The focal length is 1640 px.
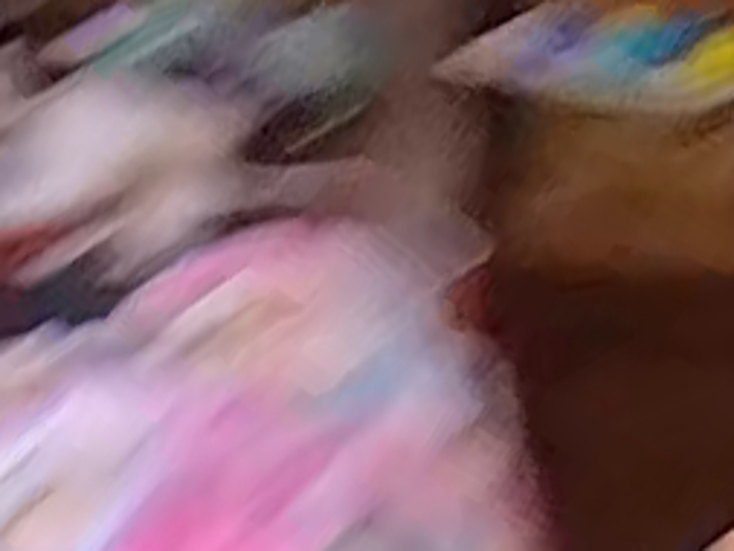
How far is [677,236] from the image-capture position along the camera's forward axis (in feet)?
3.555

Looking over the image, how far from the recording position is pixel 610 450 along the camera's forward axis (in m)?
1.090

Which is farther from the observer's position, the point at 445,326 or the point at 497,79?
the point at 497,79

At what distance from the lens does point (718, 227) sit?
1.062 m

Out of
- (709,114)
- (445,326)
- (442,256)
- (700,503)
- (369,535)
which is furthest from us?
(700,503)

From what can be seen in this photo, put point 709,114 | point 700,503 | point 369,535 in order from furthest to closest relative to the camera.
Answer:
point 700,503
point 709,114
point 369,535

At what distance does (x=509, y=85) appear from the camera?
106.4 cm

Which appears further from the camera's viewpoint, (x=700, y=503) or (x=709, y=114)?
(x=700, y=503)

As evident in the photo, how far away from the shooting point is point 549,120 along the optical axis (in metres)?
1.068

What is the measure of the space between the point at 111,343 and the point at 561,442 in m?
0.532

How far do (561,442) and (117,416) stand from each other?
0.555 m

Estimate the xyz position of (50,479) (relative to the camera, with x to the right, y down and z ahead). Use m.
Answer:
(-0.109, 0.071, 0.571)

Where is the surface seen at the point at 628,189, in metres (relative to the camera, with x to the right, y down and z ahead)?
(0.171, -0.056, 1.070)

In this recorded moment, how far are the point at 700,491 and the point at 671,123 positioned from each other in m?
0.254

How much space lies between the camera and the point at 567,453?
110.4 cm

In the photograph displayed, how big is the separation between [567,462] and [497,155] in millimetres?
215

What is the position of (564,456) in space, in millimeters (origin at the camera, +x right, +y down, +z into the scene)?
(134, 123, 1105)

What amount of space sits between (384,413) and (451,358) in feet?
0.118

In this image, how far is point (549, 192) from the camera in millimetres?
1119

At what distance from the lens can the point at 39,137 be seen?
33.19 inches

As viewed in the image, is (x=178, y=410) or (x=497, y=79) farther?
(x=497, y=79)

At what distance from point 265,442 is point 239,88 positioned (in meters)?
0.385

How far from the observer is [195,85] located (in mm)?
937
